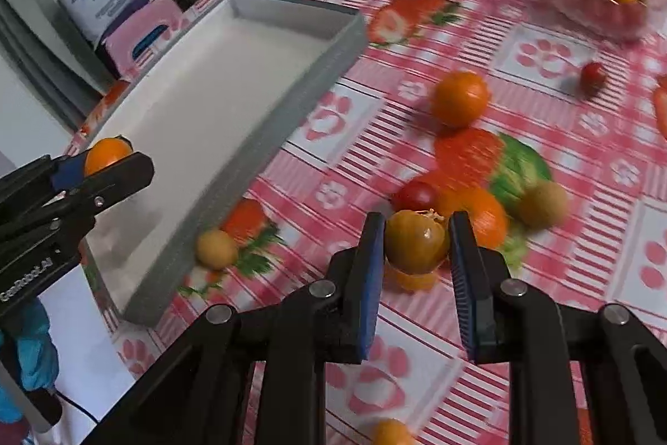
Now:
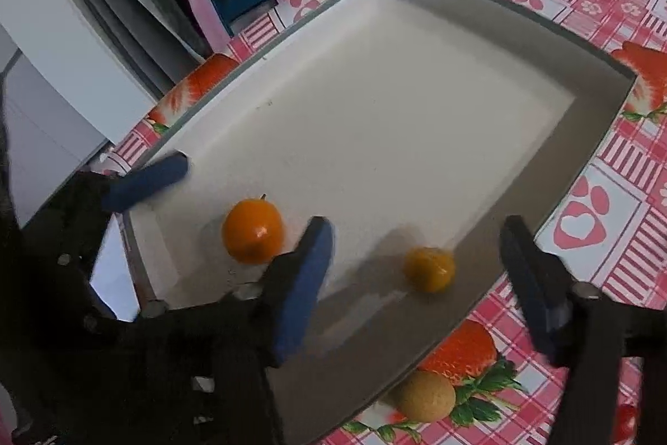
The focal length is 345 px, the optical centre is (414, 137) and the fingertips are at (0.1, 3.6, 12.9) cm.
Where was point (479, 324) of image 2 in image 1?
[254, 200]
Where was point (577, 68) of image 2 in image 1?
[330, 26]
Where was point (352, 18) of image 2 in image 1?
[204, 39]
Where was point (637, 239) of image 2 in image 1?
[373, 124]
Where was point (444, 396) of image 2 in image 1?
[231, 254]
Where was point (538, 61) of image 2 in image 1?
[311, 31]
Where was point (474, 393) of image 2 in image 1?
[253, 250]
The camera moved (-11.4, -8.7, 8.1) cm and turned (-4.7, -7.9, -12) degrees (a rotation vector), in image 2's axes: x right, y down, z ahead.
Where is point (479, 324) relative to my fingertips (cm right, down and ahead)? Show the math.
In image 1: (254, 200)
Lens distortion: too large to triangulate
Estimated depth ≈ 14.8 cm
Right of the camera ≈ 3.2 cm
Down from the camera ≈ 9.2 cm
Offset = (right, down, depth) - fingertips = (3.2, 9.2, 14.8) - (0.1, 3.6, 12.9) = (3.1, 5.6, 1.9) cm
Would closing now pinch that exact spot? no
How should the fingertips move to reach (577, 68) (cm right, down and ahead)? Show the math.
In image 1: (330, 26)
Lens distortion: too large to triangulate
Estimated depth ≈ 19.9 cm
Right of the camera ≈ 10.4 cm
Down from the camera ≈ -4.4 cm
Offset = (right, down, depth) - fingertips = (10.4, -4.4, 19.9) - (0.1, 3.6, 12.9) = (10.3, -8.0, 7.0) cm
Would closing now pinch that exact spot? no
